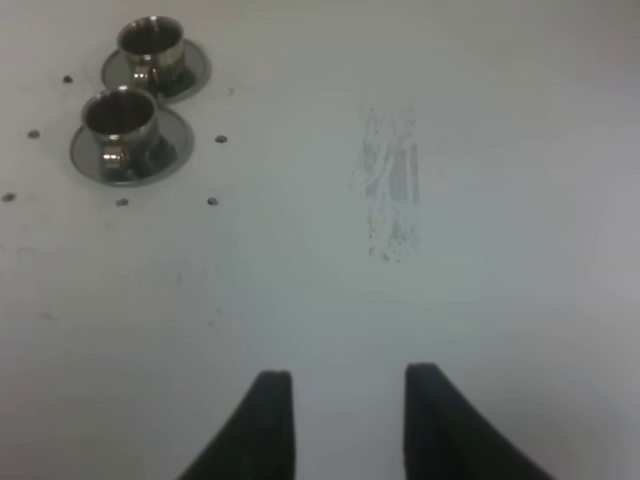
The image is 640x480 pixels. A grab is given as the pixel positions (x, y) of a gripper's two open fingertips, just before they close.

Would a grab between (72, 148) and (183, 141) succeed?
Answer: Yes

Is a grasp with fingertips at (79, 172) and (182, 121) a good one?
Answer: Yes

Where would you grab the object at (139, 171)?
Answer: [[121, 187], [160, 109]]

